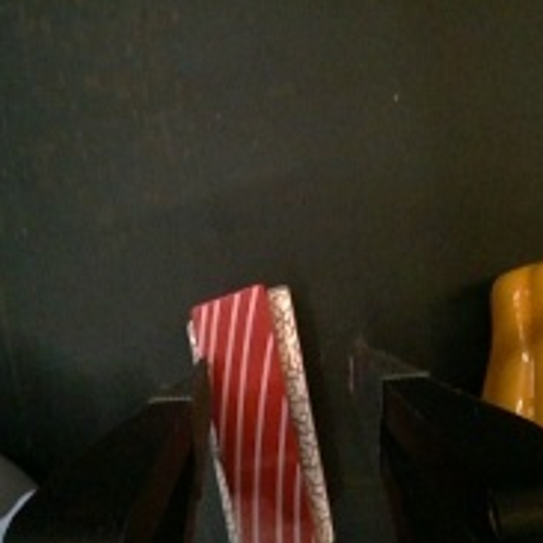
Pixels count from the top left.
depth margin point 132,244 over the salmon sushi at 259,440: 3.6 centimetres.
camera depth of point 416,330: 17.8 centimetres.
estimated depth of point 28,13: 17.9 centimetres.
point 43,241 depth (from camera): 18.1 centimetres.
